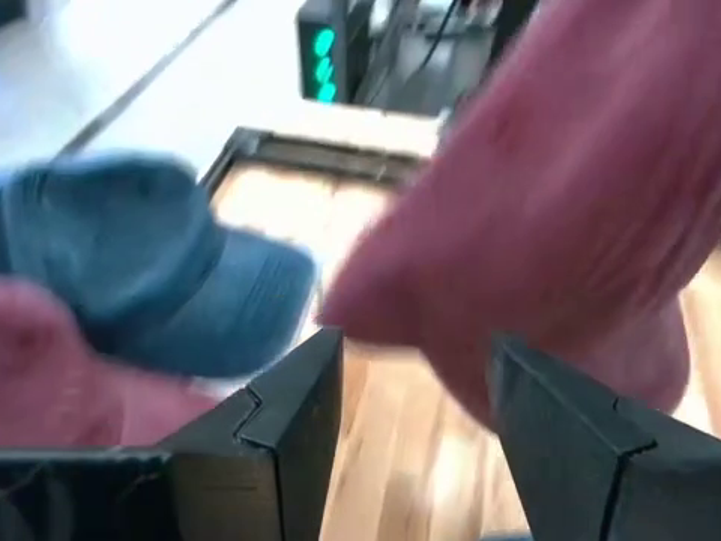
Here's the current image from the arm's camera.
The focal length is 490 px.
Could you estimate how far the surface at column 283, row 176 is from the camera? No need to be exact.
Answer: 29 inches.
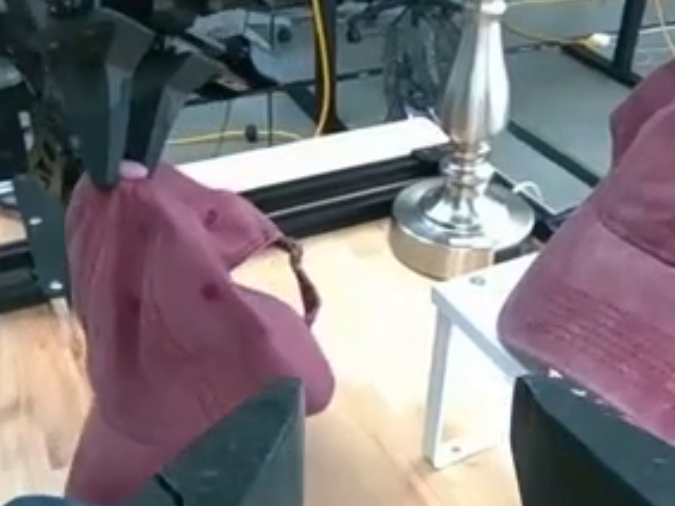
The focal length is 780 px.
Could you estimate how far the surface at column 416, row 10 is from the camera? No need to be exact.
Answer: 93 inches.
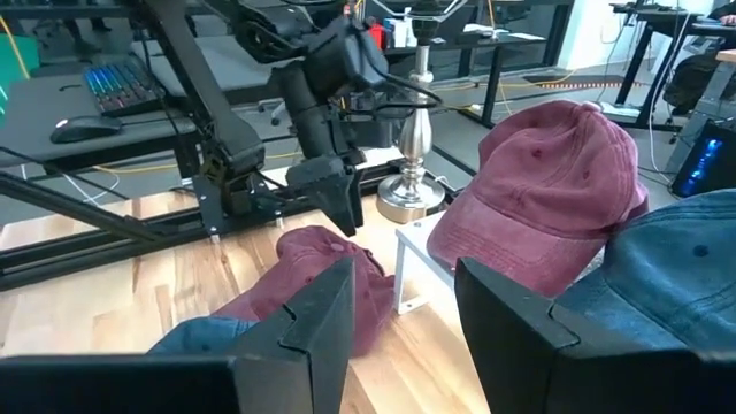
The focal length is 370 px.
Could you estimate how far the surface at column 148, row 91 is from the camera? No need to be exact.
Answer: 37 inches.
